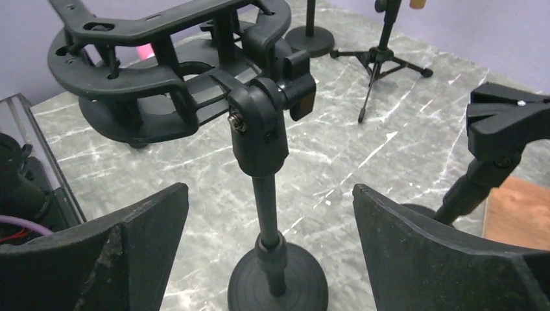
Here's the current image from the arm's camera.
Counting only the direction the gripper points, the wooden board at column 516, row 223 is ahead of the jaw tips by 0.07 meters.
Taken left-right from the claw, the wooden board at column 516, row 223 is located 0.29 meters to the right.
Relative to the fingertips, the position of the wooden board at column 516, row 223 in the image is lower.
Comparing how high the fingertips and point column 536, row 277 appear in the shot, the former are higher.
